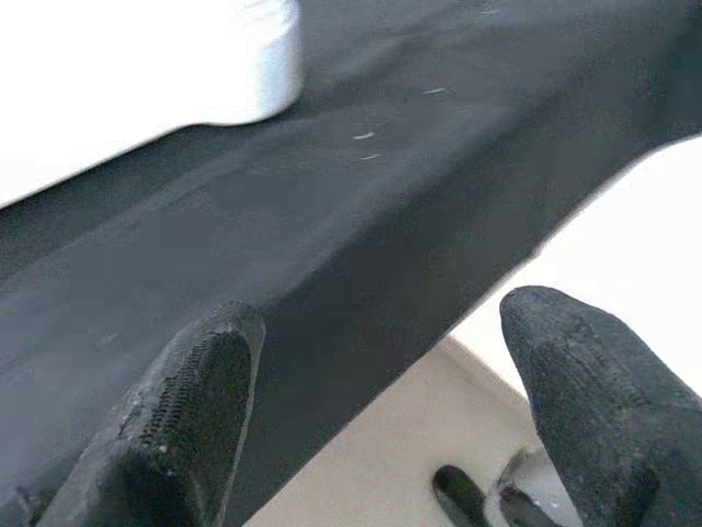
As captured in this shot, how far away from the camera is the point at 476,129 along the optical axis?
218 millimetres

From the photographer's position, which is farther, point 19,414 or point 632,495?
point 19,414

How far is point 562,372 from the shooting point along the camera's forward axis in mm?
75

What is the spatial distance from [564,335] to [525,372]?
14mm

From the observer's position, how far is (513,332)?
0.09 metres

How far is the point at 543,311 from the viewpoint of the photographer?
8.4 cm

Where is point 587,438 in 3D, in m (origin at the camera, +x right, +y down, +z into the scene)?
(0.037, 0.027, 0.069)

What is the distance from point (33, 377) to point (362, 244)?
11.9 centimetres

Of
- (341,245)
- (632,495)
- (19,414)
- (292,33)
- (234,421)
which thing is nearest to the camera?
(632,495)

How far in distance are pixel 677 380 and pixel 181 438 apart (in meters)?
0.07

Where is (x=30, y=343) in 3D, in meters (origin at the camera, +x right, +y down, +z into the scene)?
(-0.111, 0.028, 0.157)

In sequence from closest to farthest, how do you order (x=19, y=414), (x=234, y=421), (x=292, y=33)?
(x=234, y=421)
(x=19, y=414)
(x=292, y=33)

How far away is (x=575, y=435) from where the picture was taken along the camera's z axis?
0.07 m

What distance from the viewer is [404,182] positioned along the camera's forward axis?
7.71 inches

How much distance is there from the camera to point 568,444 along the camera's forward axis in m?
0.07

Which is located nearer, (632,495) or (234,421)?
(632,495)

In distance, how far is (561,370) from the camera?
75 millimetres

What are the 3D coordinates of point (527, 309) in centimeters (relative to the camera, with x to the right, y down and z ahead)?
(3.6, 0.9, 8.9)

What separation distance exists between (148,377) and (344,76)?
0.23m

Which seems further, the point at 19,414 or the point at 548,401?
the point at 19,414

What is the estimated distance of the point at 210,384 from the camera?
7.2 cm

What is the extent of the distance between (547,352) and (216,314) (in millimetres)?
62

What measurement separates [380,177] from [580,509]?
0.15m
